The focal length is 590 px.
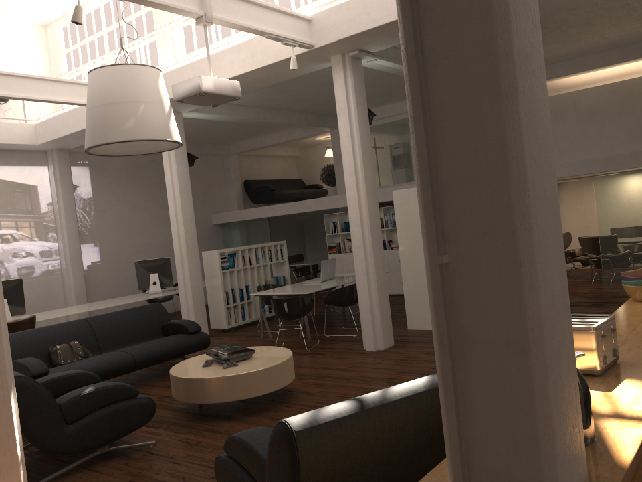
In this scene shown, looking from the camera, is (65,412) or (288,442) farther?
(65,412)

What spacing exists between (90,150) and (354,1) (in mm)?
4403

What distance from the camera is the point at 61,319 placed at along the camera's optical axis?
1584 cm

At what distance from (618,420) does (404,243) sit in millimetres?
8671

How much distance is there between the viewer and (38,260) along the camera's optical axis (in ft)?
50.7

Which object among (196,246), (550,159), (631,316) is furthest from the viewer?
(196,246)

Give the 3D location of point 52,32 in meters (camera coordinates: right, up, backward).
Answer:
(-7.18, 5.57, -15.84)

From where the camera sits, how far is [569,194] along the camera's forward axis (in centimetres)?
1771

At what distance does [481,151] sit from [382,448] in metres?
2.30

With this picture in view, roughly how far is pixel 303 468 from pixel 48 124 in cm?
1338

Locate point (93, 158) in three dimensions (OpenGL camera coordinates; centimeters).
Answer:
(-648, 234, -1692)

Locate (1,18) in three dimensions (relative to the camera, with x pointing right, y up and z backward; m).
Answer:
(-8.17, 5.68, -15.13)

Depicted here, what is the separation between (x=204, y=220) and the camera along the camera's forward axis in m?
20.0

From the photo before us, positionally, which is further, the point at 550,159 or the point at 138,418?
the point at 138,418

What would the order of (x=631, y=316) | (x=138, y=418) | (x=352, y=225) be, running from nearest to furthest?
(x=631, y=316), (x=138, y=418), (x=352, y=225)

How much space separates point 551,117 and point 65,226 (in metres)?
12.8

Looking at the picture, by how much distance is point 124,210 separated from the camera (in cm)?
1757

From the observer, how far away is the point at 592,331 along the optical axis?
11.3 feet

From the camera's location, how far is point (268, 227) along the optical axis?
63.0ft

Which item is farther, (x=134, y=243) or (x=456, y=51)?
(x=134, y=243)

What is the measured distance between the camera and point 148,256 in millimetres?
18136

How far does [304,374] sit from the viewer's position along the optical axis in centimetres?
898

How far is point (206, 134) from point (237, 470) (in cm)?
1494
